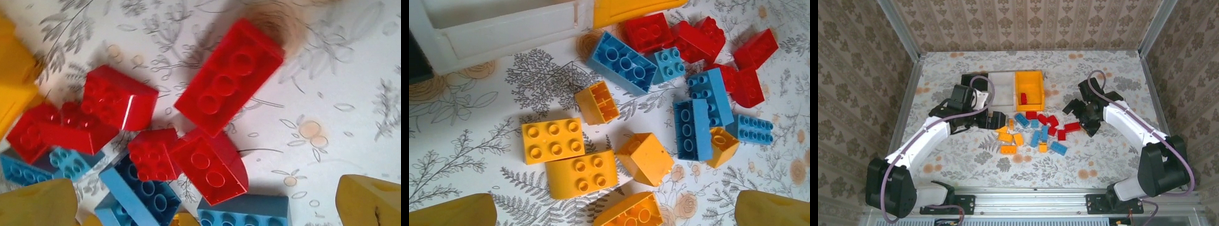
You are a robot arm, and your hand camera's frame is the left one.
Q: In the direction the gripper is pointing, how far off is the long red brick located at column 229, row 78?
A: Still 6.8 cm.
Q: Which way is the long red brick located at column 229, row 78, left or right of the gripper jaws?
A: Right.
